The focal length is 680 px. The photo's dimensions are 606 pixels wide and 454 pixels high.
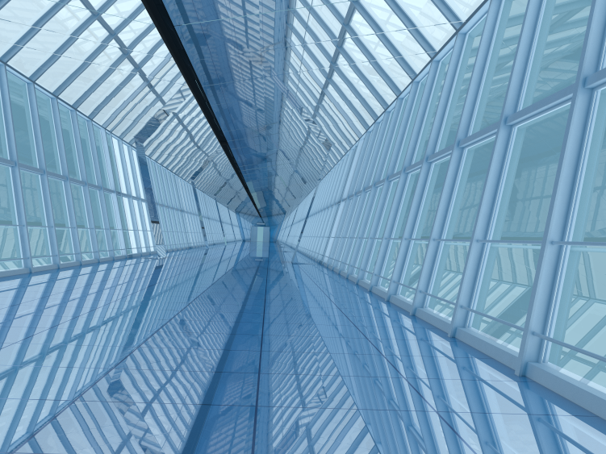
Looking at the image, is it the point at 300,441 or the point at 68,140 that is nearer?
the point at 300,441

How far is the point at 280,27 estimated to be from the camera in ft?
31.8

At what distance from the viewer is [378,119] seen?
2110 cm

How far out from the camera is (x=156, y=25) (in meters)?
8.96

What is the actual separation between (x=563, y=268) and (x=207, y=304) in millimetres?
56525

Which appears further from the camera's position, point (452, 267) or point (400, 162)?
point (400, 162)

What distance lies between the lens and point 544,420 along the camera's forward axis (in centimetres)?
424

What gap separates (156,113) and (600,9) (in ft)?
44.8

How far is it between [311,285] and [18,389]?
34.0 ft

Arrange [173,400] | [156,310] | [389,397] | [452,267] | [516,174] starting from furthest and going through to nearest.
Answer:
[516,174] → [452,267] → [156,310] → [389,397] → [173,400]

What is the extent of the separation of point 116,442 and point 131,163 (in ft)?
75.9

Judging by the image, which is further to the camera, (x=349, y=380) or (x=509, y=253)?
(x=509, y=253)

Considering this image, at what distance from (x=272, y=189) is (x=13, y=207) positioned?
19.0 meters

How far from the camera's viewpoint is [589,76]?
556 centimetres

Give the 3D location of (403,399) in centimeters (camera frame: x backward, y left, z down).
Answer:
(-461, -60, 98)

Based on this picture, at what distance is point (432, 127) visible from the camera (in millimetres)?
11597

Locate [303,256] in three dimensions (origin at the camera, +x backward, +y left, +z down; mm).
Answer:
(-26013, -24, 974)

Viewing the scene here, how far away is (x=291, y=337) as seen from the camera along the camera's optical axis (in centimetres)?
708

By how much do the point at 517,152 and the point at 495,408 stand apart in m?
24.6

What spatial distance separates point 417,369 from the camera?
564 centimetres

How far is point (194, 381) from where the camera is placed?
16.0 feet

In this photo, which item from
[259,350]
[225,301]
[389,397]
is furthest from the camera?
[225,301]

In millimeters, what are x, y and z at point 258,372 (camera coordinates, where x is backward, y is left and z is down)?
(-5296, 312, 960)
